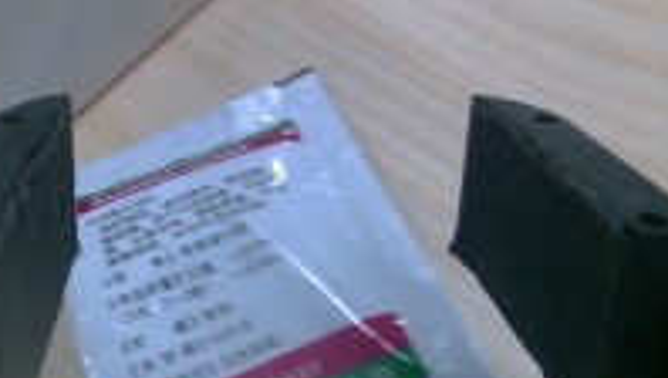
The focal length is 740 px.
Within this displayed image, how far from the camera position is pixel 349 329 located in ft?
0.465

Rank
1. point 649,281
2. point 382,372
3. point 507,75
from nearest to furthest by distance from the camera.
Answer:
1. point 649,281
2. point 382,372
3. point 507,75

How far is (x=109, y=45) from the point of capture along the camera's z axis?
0.170m

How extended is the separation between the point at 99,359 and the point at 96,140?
2.20 inches

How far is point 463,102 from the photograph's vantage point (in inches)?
6.75

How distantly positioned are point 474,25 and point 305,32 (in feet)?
0.133

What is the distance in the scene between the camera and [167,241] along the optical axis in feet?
0.500

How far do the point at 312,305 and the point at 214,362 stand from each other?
0.070ft

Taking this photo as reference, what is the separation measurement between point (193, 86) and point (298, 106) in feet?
0.094

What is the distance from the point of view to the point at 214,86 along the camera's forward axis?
0.178 metres

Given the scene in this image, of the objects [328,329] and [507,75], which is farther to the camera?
[507,75]

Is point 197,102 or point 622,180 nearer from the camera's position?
point 622,180

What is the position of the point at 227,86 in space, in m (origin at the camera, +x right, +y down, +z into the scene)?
(-0.026, -0.025, 0.178)

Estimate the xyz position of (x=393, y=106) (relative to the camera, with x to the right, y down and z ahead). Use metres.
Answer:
(0.013, -0.019, 0.172)

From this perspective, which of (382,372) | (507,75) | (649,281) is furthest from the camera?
(507,75)

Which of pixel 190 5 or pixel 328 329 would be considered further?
pixel 190 5

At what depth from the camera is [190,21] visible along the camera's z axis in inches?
7.41

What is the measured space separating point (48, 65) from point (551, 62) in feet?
0.376

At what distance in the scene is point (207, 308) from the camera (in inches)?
5.72

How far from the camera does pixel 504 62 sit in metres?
0.176

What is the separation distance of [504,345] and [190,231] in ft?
0.210

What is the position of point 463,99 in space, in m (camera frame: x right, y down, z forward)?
(0.028, -0.021, 0.172)

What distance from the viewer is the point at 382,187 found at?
0.162 meters
